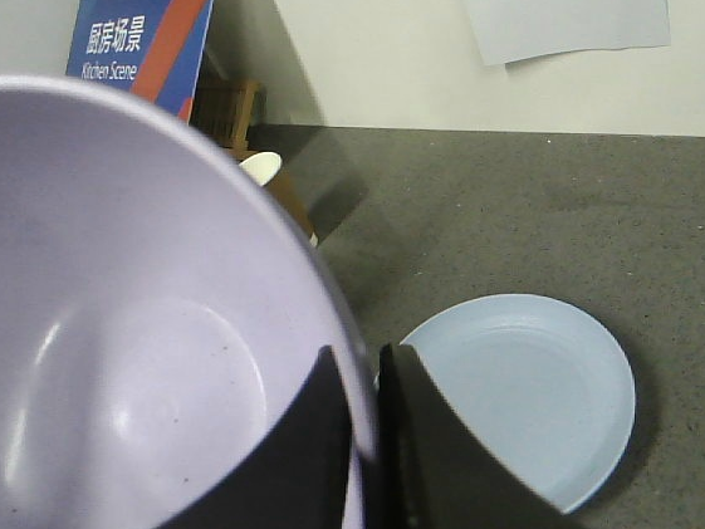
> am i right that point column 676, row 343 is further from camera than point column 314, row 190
nope
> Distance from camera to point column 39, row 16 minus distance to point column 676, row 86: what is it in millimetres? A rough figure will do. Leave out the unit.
600
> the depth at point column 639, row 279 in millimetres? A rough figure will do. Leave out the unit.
566
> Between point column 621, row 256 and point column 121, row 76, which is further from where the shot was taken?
point column 121, row 76
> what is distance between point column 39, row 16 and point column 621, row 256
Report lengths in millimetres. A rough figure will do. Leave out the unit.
1203
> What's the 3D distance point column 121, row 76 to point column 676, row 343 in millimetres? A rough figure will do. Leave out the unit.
962
